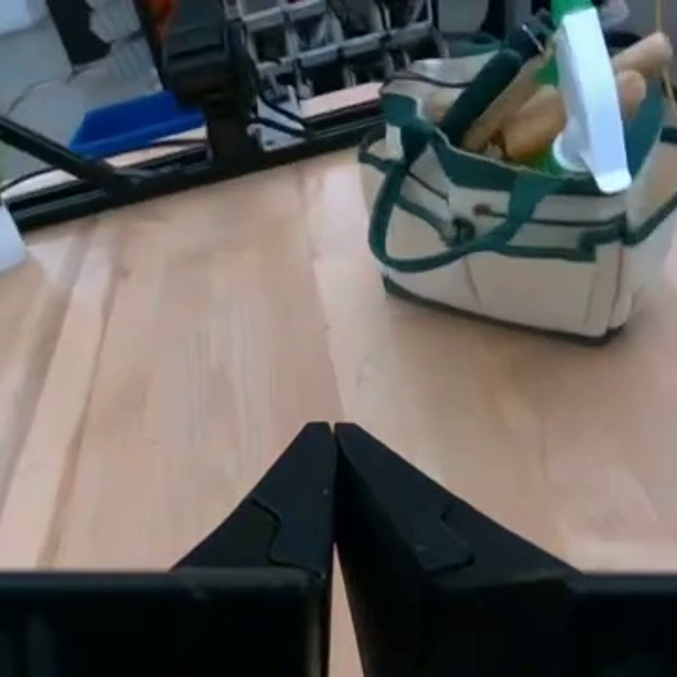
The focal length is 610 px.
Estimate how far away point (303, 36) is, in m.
2.261
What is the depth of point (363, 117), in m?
0.716
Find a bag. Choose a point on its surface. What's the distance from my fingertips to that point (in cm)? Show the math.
Where the fingertips would meet: pixel (327, 446), depth ≈ 10.9 cm
Bag: pixel (576, 241), depth ≈ 30.9 cm
Forward = object depth - fingertip depth = 30.9 - 10.9 = 20.0 cm
Right of the fingertips ≈ 14.7 cm
Down from the fingertips ≈ -7.0 cm
Straight-line distance = √(forward² + right² + down²) = √(20.0² + 14.7² + (-7.0)²) = 25.8 cm
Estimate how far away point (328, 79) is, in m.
2.326
